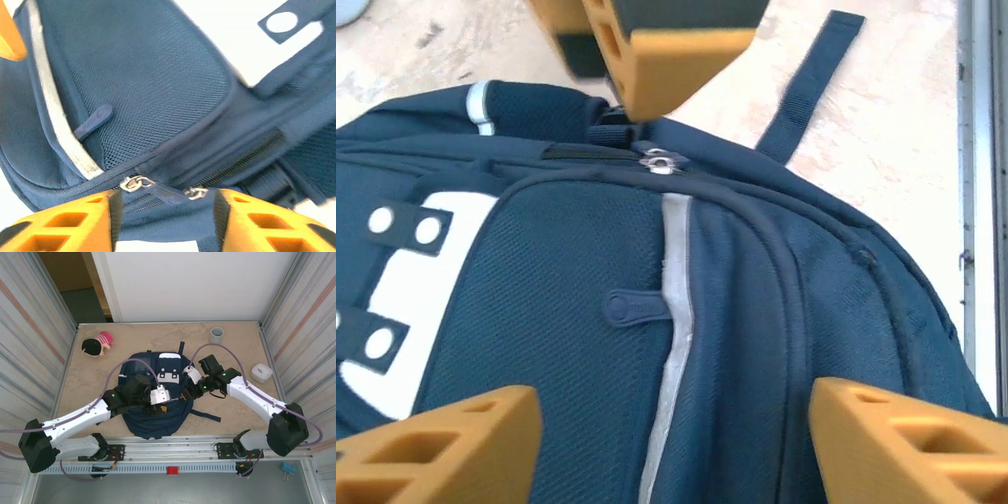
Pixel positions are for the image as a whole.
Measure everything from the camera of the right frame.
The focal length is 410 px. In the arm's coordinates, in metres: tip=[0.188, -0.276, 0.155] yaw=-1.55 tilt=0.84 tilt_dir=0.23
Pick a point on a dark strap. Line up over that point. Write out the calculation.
Dark strap: pixel (809, 79)
Where the gripper would land: (696, 404)
Gap right in the image ≈ 0.060 m
Gap up in the image ≈ 0.204 m
Image right, in the arm's axes = (cos(yaw), sin(yaw)) = (cos(-1.55), sin(-1.55)) = (0.021, -1.000)
Image up, in the arm's axes = (-sin(yaw), cos(yaw)) = (1.000, 0.021)
Move = gap right · image right + gap up · image up = 0.060 · (0.021, -1.000) + 0.204 · (1.000, 0.021) = (0.205, -0.056) m
Target = tip + move = (0.188, -0.276) + (0.205, -0.056) = (0.393, -0.332) m
Distance to move = √(0.205² + (-0.056)²) = 0.213 m
Lined up before the move (within 0.02 m)? 0.213 ≥ 0.02, so no
